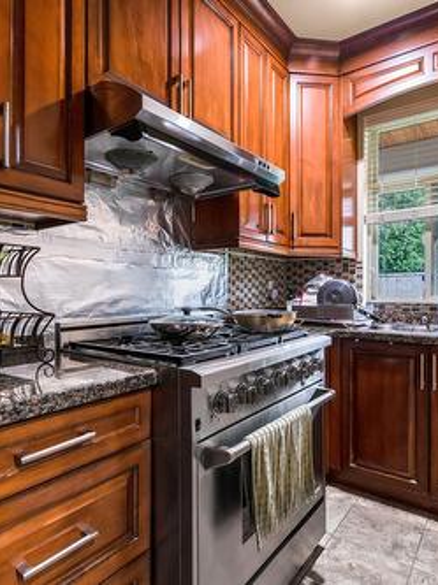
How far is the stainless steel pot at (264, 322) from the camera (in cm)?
181.2
